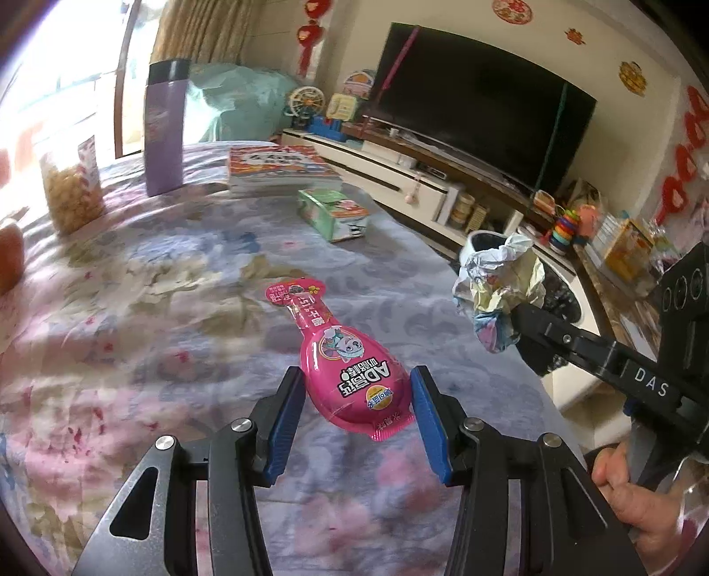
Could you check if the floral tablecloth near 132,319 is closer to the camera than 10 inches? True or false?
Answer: true
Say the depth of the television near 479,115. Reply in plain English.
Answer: Approximately 41.5 inches.
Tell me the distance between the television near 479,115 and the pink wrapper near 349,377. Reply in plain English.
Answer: approx 59.2 inches
